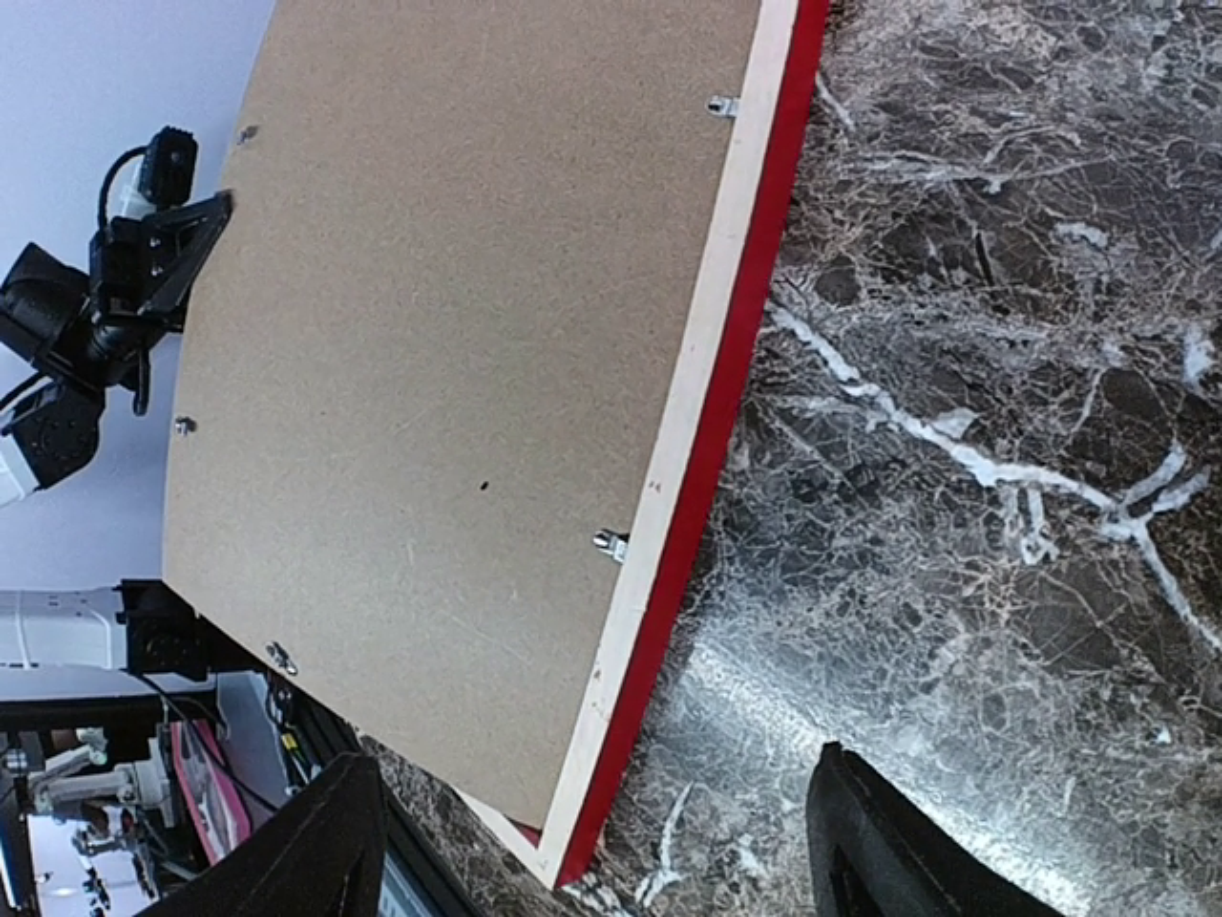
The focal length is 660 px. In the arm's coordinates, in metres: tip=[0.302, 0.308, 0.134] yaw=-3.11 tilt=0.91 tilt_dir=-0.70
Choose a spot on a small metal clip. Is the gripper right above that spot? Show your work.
Small metal clip: pixel (608, 543)
Spot straight below the gripper: (875, 658)
Gap right in the picture ~ -0.095 m
Gap up in the picture ~ 0.036 m
Picture right, in the arm's axes = (cos(yaw), sin(yaw)) = (cos(-3.11), sin(-3.11)) = (-1.000, -0.032)
Picture up, in the arm's axes = (-sin(yaw), cos(yaw)) = (0.032, -1.000)
Move = gap right * picture right + gap up * picture up = -0.095 * (-1.000, -0.032) + 0.036 * (0.032, -1.000) = (0.096, -0.033) m
Target = tip + move = (0.302, 0.308) + (0.096, -0.033) = (0.398, 0.275) m
Distance to move = sqrt(0.096**2 + (-0.033)**2) = 0.102 m
Lined up (within 0.02 m)? 0.102 >= 0.02, so no
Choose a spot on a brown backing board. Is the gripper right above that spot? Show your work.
Brown backing board: pixel (440, 304)
Spot straight below the gripper: (875, 658)
Gap right in the picture ~ -0.154 m
Gap up in the picture ~ 0.134 m
Picture right, in the arm's axes = (cos(yaw), sin(yaw)) = (cos(-3.11), sin(-3.11)) = (-1.000, -0.032)
Picture up, in the arm's axes = (-sin(yaw), cos(yaw)) = (0.032, -1.000)
Move = gap right * picture right + gap up * picture up = -0.154 * (-1.000, -0.032) + 0.134 * (0.032, -1.000) = (0.158, -0.129) m
Target = tip + move = (0.302, 0.308) + (0.158, -0.129) = (0.460, 0.179) m
Distance to move = sqrt(0.158**2 + (-0.129)**2) = 0.204 m
Lined up (within 0.02 m)? 0.204 >= 0.02, so no
